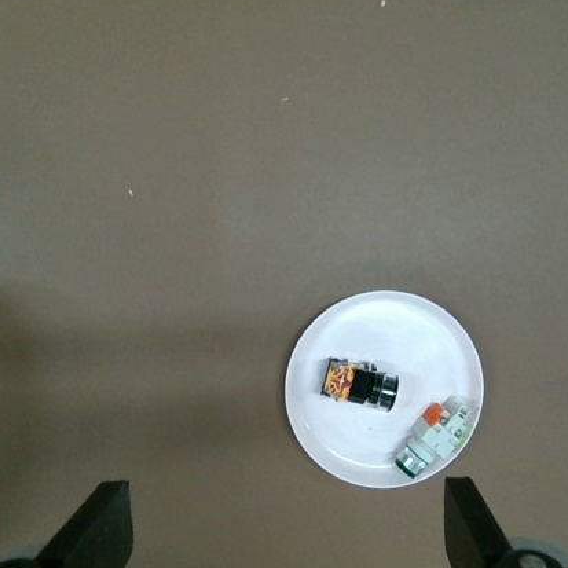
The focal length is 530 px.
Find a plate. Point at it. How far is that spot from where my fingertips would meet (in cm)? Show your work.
Where the fingertips would meet: at (286, 488), depth: about 16.4 cm
Plate: at (396, 330), depth: about 50.0 cm
Ahead = object depth - fingertip depth = 50.0 - 16.4 = 33.6 cm
Right of the fingertips: about 8.1 cm
Down from the fingertips: about -2.6 cm
Straight-line distance = sqrt(ahead^2 + right^2 + down^2) = sqrt(33.6^2 + 8.1^2 + (-2.6)^2) = 34.7 cm
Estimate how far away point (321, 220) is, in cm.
50.0
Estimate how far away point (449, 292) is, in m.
0.507
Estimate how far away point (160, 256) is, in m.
0.494
